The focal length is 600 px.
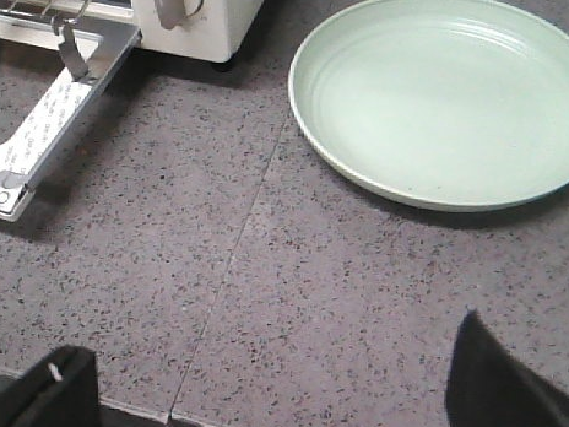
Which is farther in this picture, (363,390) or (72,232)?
(72,232)

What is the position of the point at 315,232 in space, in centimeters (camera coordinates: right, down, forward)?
(1.8, 1.1, 35.3)

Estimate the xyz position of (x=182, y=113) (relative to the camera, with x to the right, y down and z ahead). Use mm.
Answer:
(-71, -69, 415)

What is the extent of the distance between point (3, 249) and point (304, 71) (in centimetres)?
22.1

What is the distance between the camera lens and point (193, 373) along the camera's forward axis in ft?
0.98

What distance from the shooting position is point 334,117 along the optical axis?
402 millimetres

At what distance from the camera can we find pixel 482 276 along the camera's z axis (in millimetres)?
334

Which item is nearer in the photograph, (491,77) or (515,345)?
(515,345)

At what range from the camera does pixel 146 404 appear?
0.29 metres

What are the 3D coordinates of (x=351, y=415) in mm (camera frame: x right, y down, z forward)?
(32, 96, 288)

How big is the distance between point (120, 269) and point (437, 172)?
7.77 inches

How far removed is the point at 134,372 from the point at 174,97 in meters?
0.20

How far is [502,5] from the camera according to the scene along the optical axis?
0.44 meters

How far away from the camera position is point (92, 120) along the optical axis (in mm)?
411

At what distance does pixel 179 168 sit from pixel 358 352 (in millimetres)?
163

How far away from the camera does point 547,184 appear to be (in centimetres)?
34.6

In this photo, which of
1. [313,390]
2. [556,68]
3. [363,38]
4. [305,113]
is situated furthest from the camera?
[363,38]

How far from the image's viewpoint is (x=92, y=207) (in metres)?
0.36

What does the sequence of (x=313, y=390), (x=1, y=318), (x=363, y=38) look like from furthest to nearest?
(x=363, y=38)
(x=1, y=318)
(x=313, y=390)

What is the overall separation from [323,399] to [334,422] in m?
0.01

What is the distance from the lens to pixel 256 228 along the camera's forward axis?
354 mm

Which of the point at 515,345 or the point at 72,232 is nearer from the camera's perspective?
the point at 515,345

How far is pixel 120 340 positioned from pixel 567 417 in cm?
26.2
